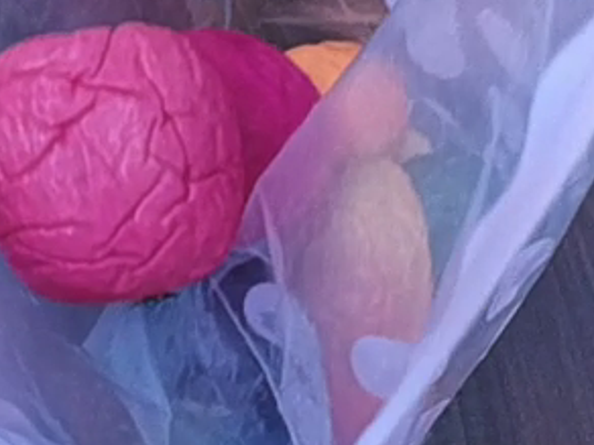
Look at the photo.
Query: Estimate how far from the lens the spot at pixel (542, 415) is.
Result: About 34.9 centimetres.
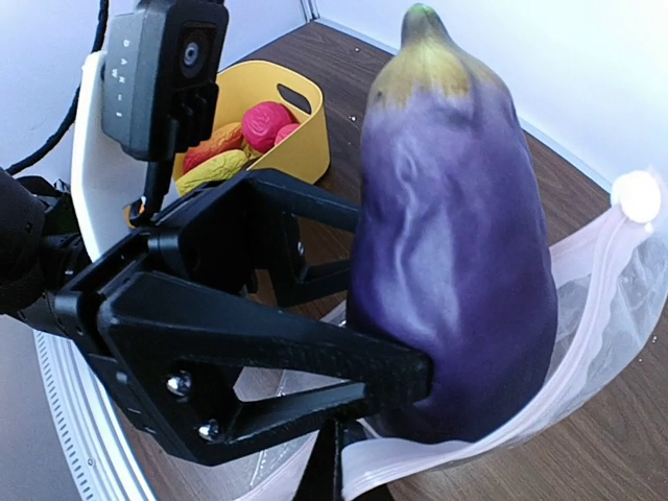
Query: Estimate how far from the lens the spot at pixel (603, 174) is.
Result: About 40.3 centimetres.
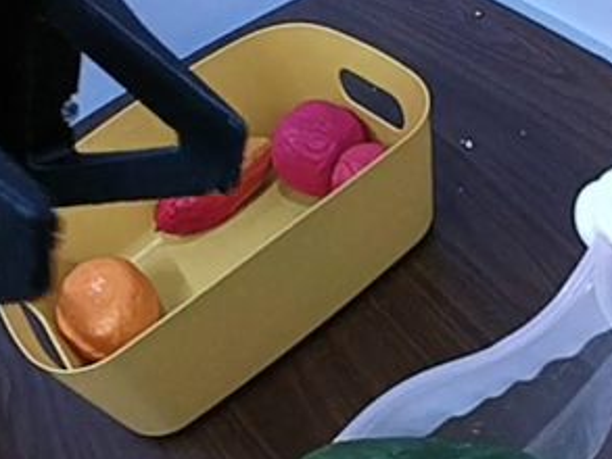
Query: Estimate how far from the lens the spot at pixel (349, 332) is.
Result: About 48.9 centimetres.
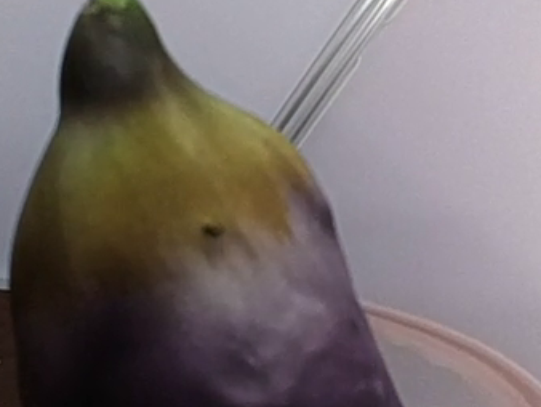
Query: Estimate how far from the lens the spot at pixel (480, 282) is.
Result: About 52.0 centimetres.
